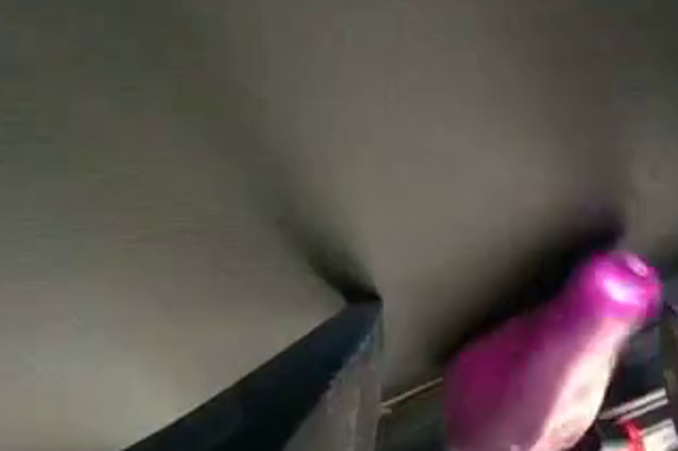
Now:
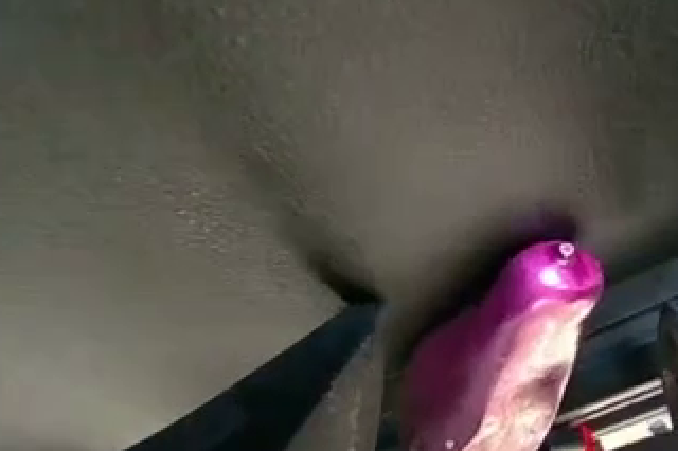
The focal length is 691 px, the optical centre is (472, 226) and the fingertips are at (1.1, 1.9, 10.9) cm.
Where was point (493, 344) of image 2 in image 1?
[554, 350]
